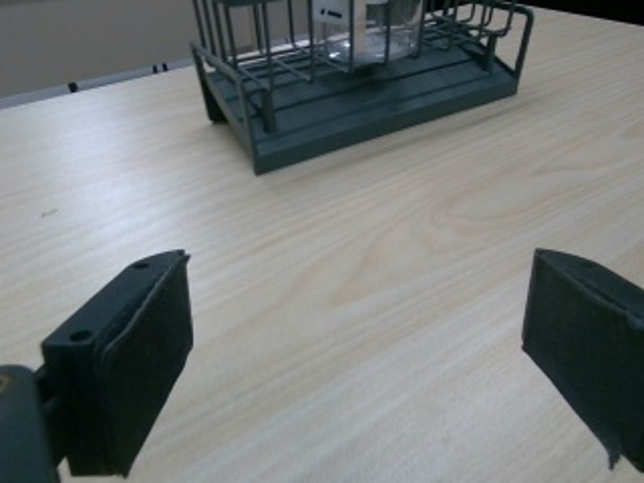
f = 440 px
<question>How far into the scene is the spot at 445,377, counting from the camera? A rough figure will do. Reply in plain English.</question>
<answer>I'd estimate 16 centimetres.</answer>
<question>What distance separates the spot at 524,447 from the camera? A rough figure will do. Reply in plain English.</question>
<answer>About 14 centimetres.</answer>
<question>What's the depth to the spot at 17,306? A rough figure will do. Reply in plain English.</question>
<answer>The camera is 19 centimetres from the spot at 17,306.</answer>
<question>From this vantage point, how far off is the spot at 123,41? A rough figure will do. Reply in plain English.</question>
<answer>The depth is 144 centimetres.</answer>
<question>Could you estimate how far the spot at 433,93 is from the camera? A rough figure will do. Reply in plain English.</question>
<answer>Approximately 33 centimetres.</answer>
